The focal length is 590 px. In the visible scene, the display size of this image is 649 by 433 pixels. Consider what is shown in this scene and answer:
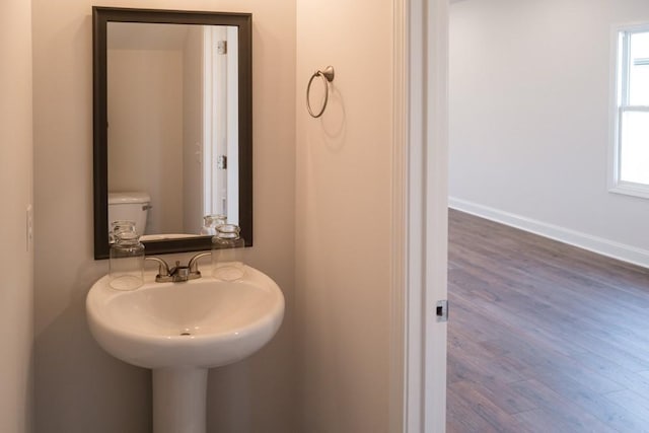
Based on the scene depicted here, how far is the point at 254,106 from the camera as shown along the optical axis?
2.14 m

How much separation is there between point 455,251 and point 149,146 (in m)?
4.18

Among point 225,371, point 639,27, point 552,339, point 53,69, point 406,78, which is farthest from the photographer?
point 639,27

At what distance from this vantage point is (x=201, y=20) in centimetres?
201

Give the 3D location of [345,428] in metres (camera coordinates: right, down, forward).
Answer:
(0.07, 0.68, 1.87)

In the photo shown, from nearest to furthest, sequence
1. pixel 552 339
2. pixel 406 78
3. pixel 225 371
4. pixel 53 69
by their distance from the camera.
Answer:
pixel 406 78 < pixel 53 69 < pixel 225 371 < pixel 552 339

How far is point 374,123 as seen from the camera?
159 cm

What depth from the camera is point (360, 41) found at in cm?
168

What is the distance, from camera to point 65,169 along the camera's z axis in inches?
75.4

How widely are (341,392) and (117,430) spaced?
853 mm

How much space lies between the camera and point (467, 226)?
689 centimetres

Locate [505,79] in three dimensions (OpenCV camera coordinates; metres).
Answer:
(2.07, -1.57, 6.73)

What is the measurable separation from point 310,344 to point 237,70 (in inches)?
40.6

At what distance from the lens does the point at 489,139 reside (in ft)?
23.4

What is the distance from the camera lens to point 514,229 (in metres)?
6.68

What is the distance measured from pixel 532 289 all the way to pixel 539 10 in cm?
318

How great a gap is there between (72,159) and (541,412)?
7.44 ft

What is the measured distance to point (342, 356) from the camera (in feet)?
6.23

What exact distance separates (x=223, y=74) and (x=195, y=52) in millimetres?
121

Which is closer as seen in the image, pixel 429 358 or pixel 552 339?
pixel 429 358

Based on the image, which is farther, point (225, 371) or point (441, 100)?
point (225, 371)

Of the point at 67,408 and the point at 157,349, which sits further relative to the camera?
the point at 67,408

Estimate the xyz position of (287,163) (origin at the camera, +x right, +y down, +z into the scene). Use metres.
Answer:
(-0.14, -0.20, 2.21)
